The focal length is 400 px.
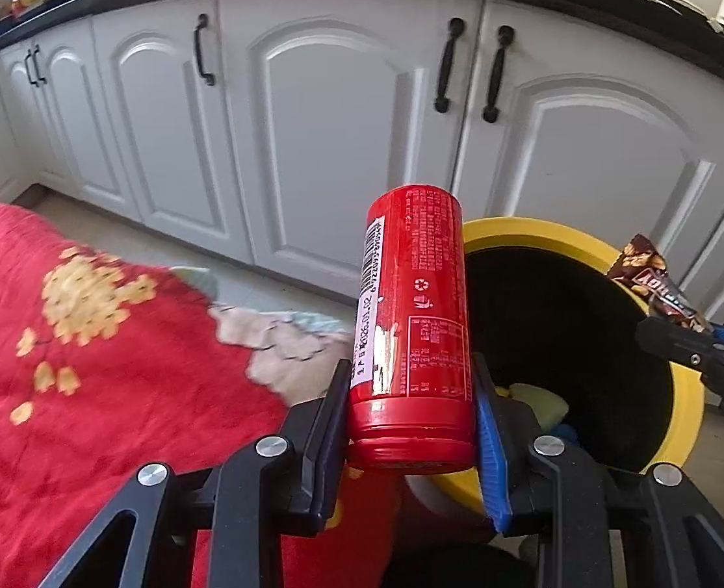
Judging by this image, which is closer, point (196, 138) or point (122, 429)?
point (122, 429)

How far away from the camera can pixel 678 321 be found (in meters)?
0.160

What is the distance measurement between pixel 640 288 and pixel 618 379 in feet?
0.757

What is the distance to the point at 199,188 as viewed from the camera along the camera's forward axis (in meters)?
0.796

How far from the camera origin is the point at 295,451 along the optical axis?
82 millimetres

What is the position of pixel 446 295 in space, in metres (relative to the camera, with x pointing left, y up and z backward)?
(-0.023, -0.001, -0.109)

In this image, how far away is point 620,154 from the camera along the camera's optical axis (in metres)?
0.408

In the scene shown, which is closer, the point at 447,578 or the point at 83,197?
the point at 447,578

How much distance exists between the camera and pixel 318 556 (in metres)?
0.142

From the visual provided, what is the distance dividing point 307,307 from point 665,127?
79.1 centimetres

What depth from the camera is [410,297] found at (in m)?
0.106

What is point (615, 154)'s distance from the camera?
41.1 centimetres

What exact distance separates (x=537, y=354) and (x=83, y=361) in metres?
0.445

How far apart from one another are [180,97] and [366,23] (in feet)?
1.331

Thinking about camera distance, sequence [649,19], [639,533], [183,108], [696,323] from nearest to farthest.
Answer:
[639,533] → [696,323] → [649,19] → [183,108]

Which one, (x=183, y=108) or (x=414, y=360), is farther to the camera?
(x=183, y=108)

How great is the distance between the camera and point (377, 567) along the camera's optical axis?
0.167 m

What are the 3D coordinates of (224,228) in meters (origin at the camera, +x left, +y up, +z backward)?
(0.311, 0.144, -0.855)

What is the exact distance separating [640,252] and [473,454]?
162 millimetres

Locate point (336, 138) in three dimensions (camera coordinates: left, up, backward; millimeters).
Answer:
(42, 236, -576)

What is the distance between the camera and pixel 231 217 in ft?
2.688

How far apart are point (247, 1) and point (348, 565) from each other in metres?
0.645

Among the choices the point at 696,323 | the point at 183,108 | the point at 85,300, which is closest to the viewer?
the point at 696,323
